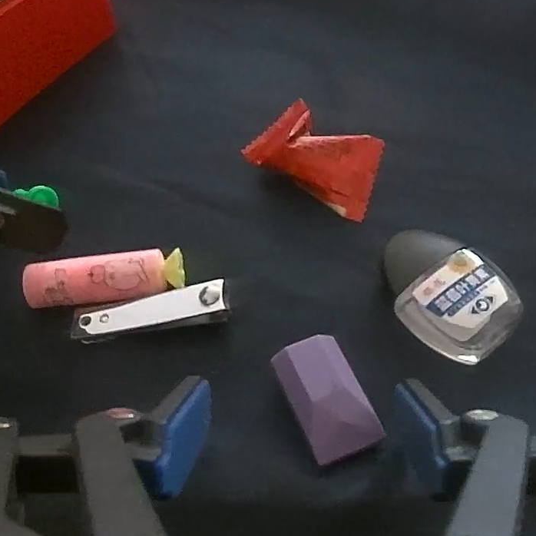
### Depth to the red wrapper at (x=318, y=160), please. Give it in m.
0.223 m

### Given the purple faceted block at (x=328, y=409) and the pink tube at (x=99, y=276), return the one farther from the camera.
the pink tube

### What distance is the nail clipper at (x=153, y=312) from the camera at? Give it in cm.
18.7 cm

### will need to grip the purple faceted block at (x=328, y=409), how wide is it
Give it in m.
0.021 m

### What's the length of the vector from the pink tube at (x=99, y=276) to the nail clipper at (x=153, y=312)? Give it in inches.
1.0 in

